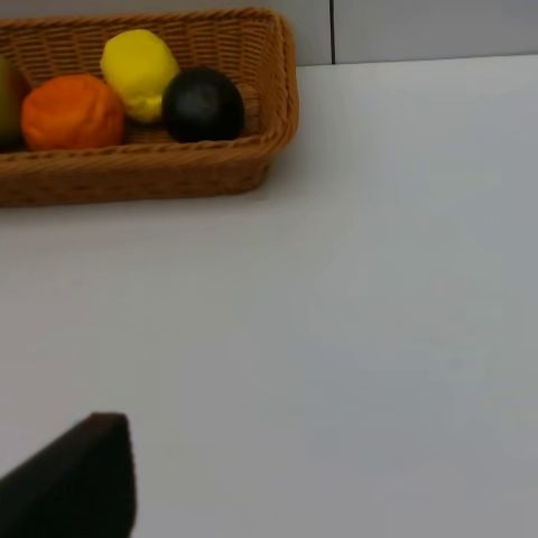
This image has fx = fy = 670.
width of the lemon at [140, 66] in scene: 54 mm.
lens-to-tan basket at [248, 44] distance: 601 mm.
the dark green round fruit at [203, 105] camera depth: 511 mm.
